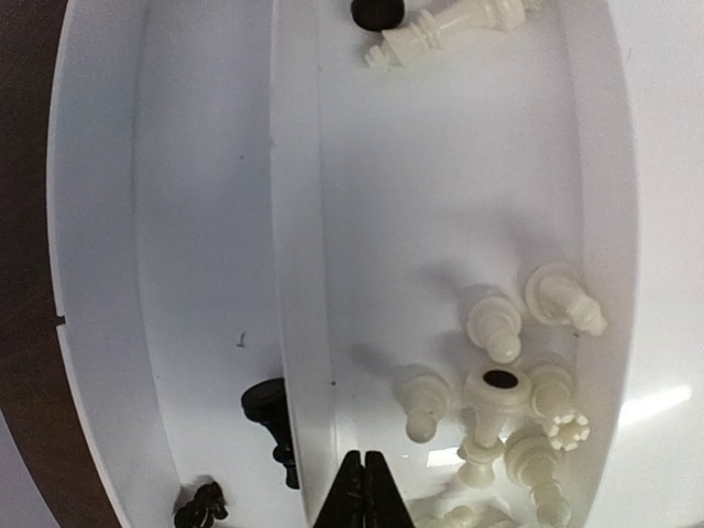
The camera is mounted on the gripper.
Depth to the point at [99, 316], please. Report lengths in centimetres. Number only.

10.4

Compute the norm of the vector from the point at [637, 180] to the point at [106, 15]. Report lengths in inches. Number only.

7.4

